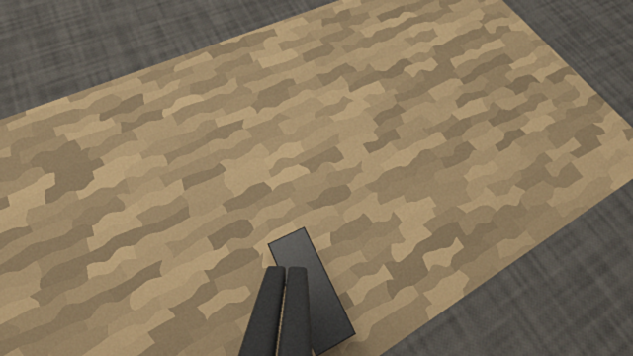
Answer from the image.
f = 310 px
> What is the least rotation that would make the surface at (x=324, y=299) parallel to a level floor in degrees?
0 deg.
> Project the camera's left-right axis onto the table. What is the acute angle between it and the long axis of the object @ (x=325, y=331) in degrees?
64 deg.
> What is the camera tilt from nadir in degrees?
22 deg.
